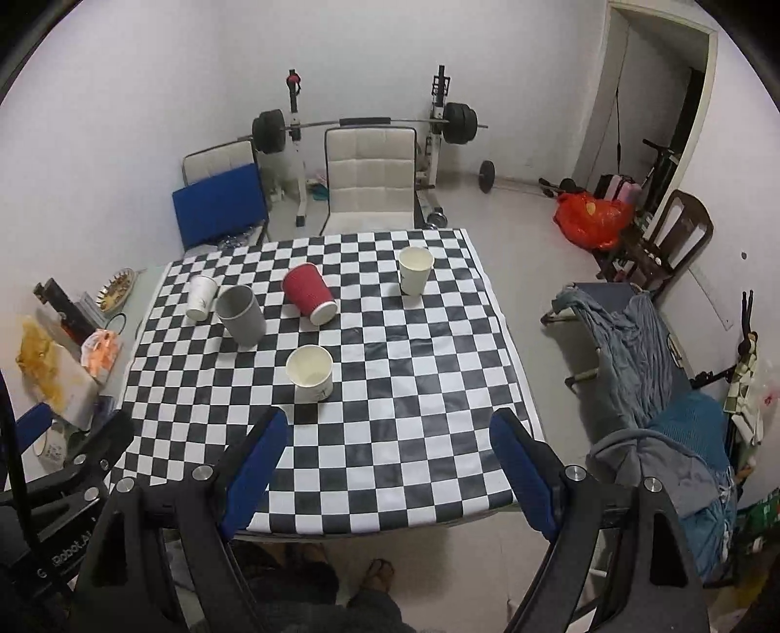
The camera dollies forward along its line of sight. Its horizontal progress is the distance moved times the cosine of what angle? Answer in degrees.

52°

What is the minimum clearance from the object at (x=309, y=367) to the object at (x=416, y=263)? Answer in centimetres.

24.1 cm

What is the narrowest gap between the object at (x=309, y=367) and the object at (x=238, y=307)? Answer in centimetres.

13.1 cm

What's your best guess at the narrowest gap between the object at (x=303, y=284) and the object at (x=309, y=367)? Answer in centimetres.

10.3 cm

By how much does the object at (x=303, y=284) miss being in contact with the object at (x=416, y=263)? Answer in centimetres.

15.0 cm

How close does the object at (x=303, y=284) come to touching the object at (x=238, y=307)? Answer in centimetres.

6.4 cm

